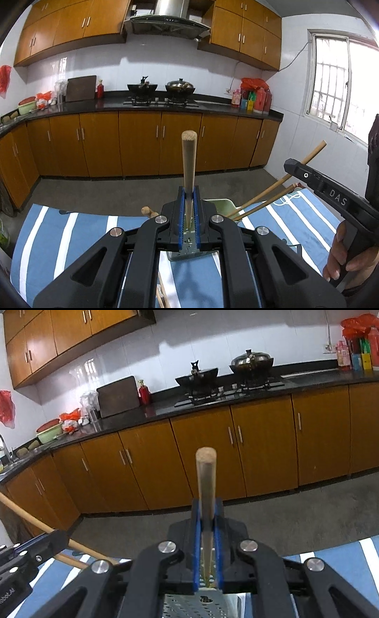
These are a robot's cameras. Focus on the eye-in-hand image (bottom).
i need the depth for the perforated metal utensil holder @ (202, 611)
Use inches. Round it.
Looks like 10 inches.
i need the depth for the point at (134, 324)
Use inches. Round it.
Looks like 55 inches.
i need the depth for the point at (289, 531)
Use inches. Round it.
Looks like 45 inches.
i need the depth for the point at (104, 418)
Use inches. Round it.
Looks like 75 inches.
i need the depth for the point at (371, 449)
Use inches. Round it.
Looks like 45 inches.
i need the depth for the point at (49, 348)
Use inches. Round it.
Looks like 55 inches.
